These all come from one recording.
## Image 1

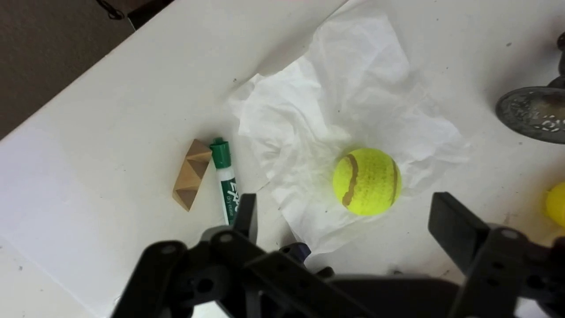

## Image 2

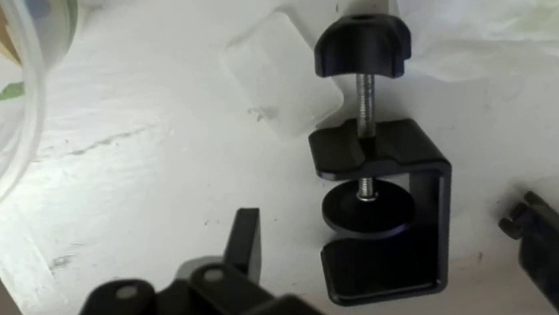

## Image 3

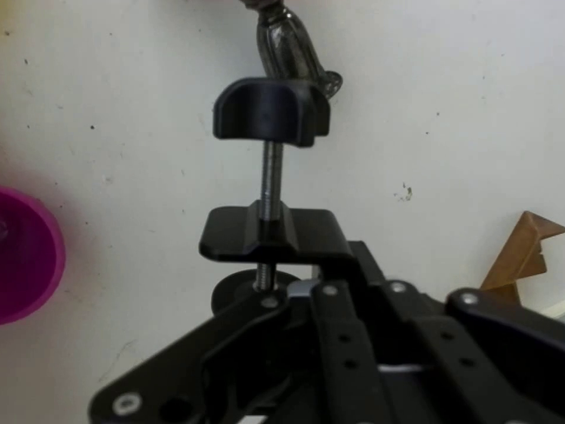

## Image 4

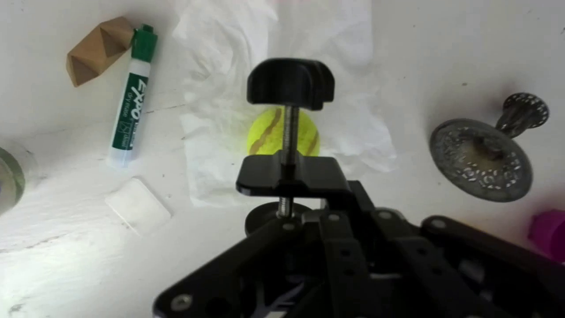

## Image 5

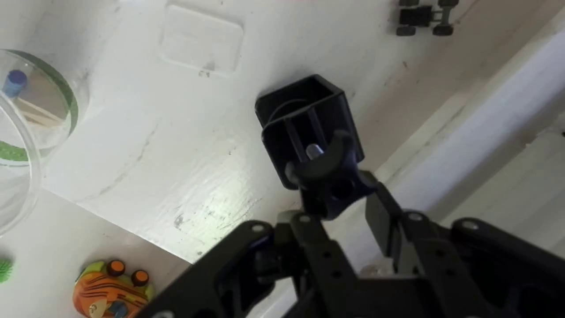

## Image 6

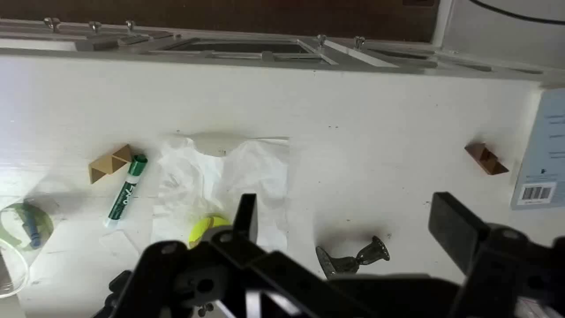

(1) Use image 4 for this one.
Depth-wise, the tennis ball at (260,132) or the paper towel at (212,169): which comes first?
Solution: The tennis ball is closer to the camera.
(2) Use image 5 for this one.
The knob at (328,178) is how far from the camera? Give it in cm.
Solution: That's 14.8 cm.
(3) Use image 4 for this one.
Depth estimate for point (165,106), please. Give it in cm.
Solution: Close to 28.4 cm.
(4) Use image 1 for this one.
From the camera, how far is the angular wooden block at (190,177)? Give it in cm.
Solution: Roughly 29.5 cm.
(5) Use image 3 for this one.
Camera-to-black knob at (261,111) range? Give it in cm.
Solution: Maybe 13.0 cm.
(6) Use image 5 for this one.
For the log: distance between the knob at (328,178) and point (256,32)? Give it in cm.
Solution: About 12.8 cm.
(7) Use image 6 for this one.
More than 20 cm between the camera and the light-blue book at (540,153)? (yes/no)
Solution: Yes
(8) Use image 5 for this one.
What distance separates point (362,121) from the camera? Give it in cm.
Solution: About 26.3 cm from the camera.
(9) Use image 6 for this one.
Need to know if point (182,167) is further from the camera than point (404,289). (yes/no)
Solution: Yes
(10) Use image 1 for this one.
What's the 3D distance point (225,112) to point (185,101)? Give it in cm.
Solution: My estimate is 3.8 cm.
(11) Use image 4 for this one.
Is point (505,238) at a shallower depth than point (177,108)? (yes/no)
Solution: No
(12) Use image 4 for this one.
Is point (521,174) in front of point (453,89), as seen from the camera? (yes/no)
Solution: Yes
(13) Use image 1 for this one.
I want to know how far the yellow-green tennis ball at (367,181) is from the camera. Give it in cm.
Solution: 27.7 cm.
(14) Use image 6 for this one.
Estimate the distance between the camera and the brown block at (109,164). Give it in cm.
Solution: I'd say 40.5 cm.
